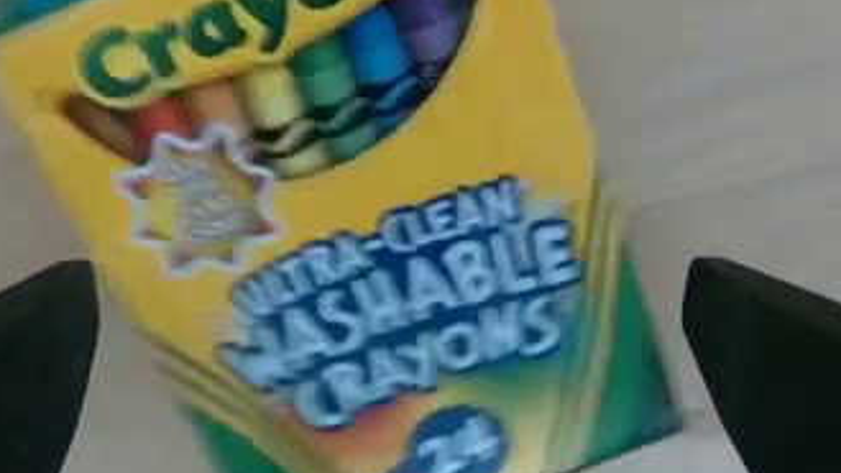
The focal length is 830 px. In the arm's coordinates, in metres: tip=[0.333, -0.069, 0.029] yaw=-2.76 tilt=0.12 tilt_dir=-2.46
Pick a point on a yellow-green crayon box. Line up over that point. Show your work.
Yellow-green crayon box: pixel (282, 70)
Where the gripper would land: (380, 261)
Gap right in the picture ≈ -0.014 m
Gap up in the picture ≈ 0.028 m
Picture right, in the arm's axes = (cos(yaw), sin(yaw)) = (cos(-2.76), sin(-2.76)) = (-0.928, -0.372)
Picture up, in the arm's axes = (-sin(yaw), cos(yaw)) = (0.372, -0.928)
Move = gap right × picture right + gap up × picture up = -0.014 × (-0.928, -0.372) + 0.028 × (0.372, -0.928) = (0.023, -0.021) m
Goal = tip + move = (0.333, -0.069) + (0.023, -0.021) = (0.356, -0.090) m
Length of the move = √(0.023² + (-0.021)²) = 0.031 m
Already lined up (within 0.02 m)? 0.031 ≥ 0.02, so no
